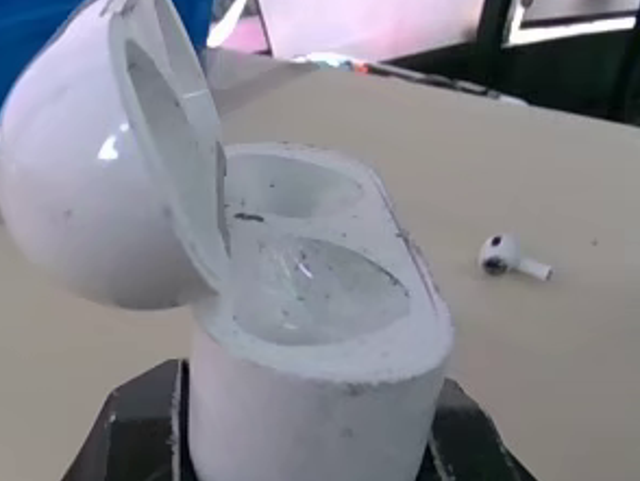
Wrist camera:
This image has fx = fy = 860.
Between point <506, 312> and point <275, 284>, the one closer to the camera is point <275, 284>.
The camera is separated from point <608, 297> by three hundred fifty-four millimetres.
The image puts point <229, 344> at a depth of sixty-one millimetres.
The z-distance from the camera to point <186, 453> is seventy-two millimetres.
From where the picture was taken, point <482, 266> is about three hundred sixty-four millimetres away.
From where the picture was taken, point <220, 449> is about sixty-six millimetres away.
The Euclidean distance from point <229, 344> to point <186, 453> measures sixteen millimetres.
